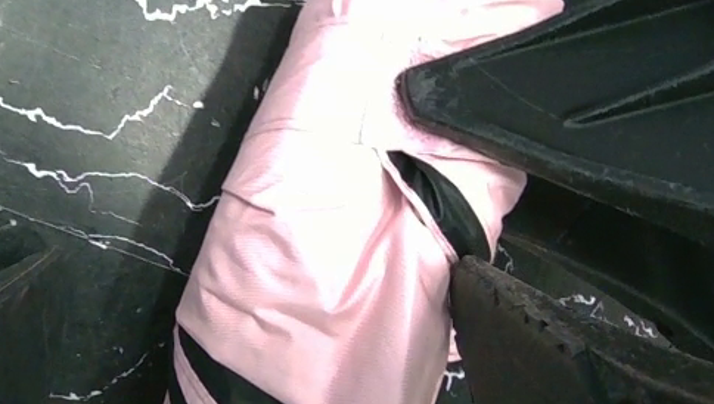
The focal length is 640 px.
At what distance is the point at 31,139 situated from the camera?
0.143 m

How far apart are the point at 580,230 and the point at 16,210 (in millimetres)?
144

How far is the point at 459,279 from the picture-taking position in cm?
14.6

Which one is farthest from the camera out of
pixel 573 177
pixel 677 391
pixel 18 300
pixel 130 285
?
pixel 130 285

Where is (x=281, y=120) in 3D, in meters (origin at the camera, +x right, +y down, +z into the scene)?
(-0.018, -0.019, 0.144)

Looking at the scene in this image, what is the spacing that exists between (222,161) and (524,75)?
0.263 feet

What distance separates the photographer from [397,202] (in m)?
0.142

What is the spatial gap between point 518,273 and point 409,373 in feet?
0.399

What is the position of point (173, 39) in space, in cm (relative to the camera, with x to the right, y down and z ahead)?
(-4.8, -4.2, 16.0)

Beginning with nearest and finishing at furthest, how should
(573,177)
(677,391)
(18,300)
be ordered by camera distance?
1. (677,391)
2. (18,300)
3. (573,177)

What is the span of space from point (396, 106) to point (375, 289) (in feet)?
0.136

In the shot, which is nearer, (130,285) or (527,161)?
(527,161)

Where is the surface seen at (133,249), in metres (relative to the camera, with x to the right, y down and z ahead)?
(-0.058, 0.013, 0.161)

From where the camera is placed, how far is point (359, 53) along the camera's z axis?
0.487ft

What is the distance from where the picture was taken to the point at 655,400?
79 mm

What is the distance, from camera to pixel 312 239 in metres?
0.135

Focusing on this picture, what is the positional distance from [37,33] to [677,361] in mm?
141

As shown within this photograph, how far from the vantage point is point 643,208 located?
0.439 ft

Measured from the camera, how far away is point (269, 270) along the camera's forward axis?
134mm

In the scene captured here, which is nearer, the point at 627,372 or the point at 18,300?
the point at 627,372

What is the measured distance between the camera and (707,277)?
168 mm

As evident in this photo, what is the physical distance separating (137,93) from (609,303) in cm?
21.9

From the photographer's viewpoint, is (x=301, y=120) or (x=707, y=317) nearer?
(x=301, y=120)
